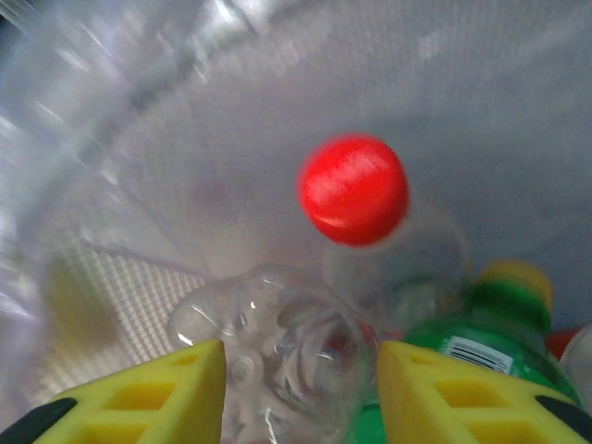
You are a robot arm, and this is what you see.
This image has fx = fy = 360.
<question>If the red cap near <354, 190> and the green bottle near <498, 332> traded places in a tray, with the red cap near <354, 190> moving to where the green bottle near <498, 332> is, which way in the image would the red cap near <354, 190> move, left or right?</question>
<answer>right</answer>
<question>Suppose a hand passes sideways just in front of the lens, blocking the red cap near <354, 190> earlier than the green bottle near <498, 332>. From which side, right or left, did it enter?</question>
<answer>left</answer>
